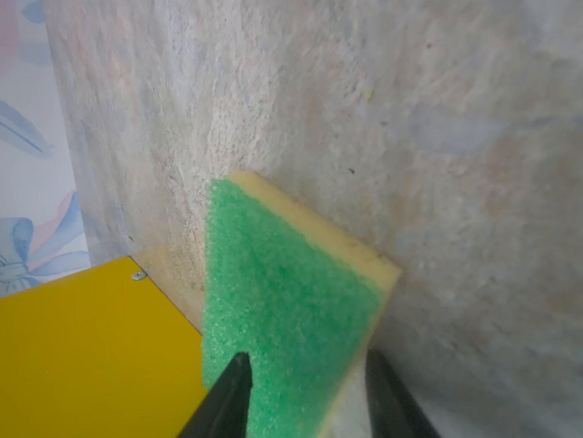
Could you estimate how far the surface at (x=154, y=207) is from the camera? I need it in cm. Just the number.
19.7
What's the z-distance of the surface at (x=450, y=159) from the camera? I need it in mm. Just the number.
64
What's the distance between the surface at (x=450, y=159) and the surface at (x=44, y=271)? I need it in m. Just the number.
0.503
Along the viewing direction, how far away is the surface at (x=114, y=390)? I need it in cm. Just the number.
15.8
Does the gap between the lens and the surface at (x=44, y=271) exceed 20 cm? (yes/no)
Yes.
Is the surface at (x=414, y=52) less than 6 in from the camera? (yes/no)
Yes.
